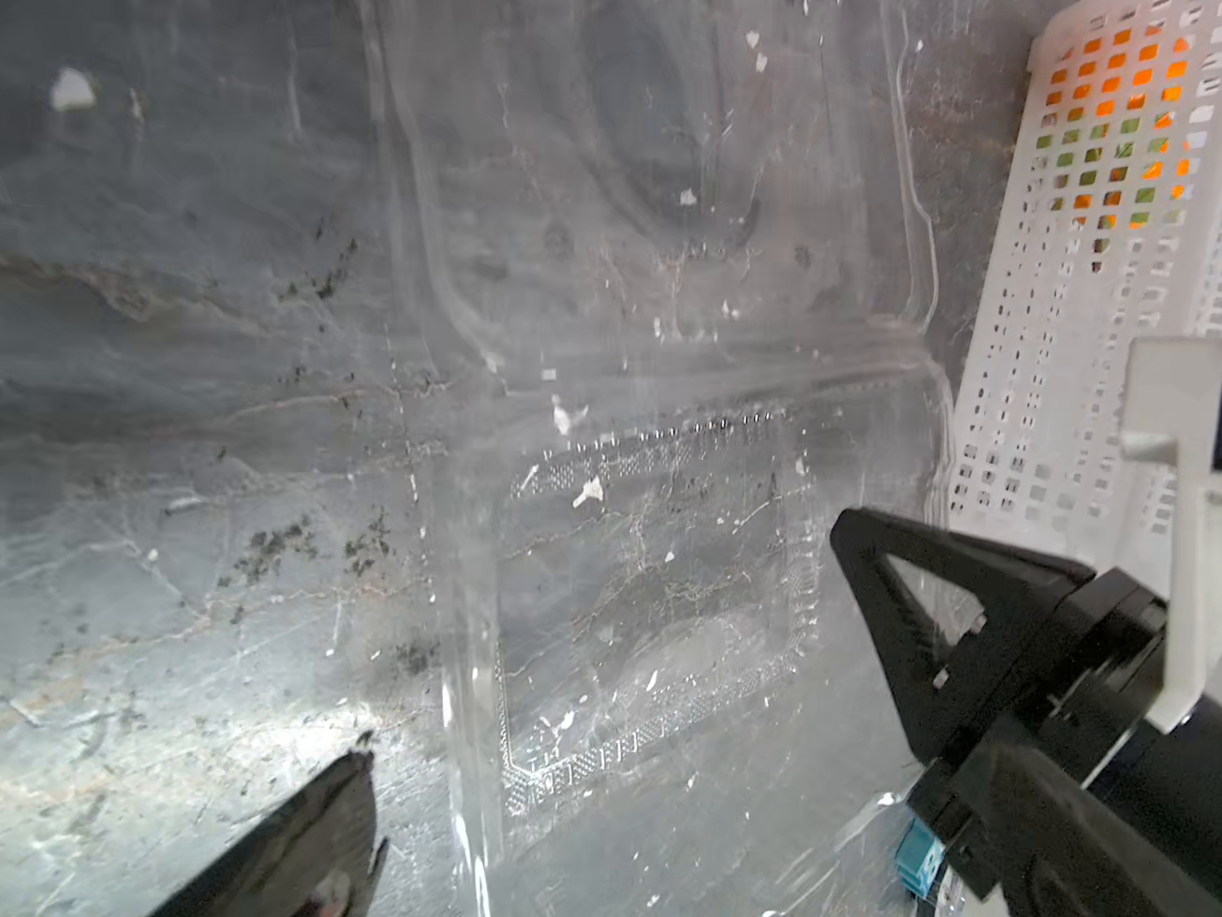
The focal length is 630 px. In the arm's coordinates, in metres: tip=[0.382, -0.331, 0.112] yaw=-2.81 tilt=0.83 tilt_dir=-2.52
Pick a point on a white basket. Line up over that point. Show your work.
White basket: pixel (1142, 204)
Spot straight below the gripper: (417, 585)
Error right in the picture ≈ 0.310 m
Error up in the picture ≈ 0.096 m
Picture right, in the arm's axes = (cos(yaw), sin(yaw)) = (cos(-2.81), sin(-2.81)) = (-0.946, -0.326)
Picture up, in the arm's axes = (-sin(yaw), cos(yaw)) = (0.326, -0.946)
Move = error right · picture right + error up · picture up = 0.310 · (-0.946, -0.326) + 0.096 · (0.326, -0.946) = (-0.262, -0.192) m
Goal = tip + move = (0.382, -0.331) + (-0.262, -0.192) = (0.120, -0.523) m
Length of the move = √((-0.262)² + (-0.192)²) = 0.325 m
Lined up before moving (within 0.02 m)? 0.325 ≥ 0.02, so no
